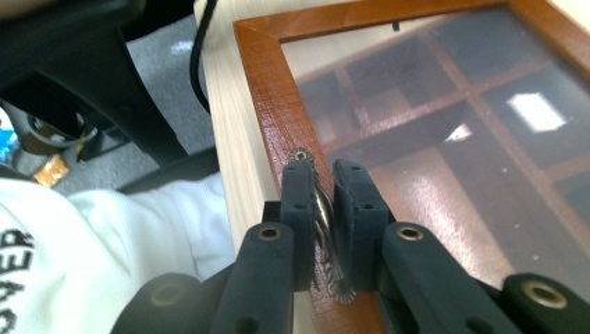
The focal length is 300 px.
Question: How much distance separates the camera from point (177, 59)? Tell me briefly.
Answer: Measured from the camera, point (177, 59) is 1648 mm away.

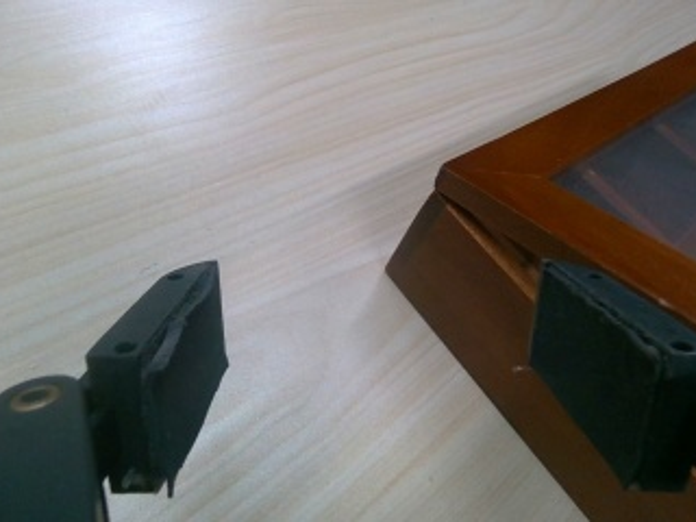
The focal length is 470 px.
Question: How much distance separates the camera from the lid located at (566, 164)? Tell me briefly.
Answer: Measured from the camera, the lid located at (566, 164) is 167 mm away.

